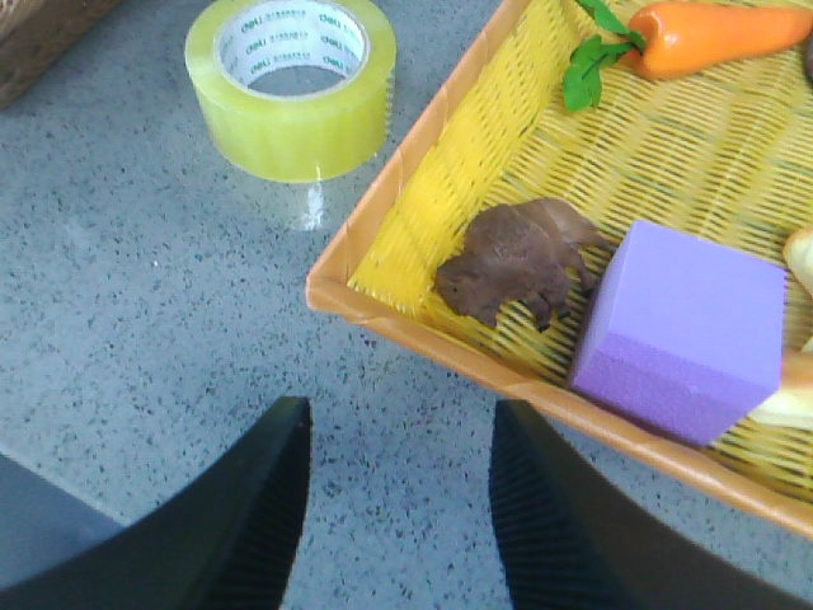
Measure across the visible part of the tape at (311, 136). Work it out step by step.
Physical size: about 9.7 cm
Opposite edges: (196, 90), (390, 90)
Size in the image = 390 - 196 = 194 px
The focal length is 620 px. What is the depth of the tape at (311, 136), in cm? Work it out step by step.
Distance = focal length * physical size / size in the image = 620 * 9.7 / 194 = 31.0 cm
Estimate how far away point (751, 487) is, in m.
0.20
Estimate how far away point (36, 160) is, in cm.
34.0
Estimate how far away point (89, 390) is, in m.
0.28
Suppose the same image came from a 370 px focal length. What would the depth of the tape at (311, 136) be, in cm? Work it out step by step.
Distance = focal length * physical size / size in the image = 370 * 9.7 / 194 = 18.5 cm
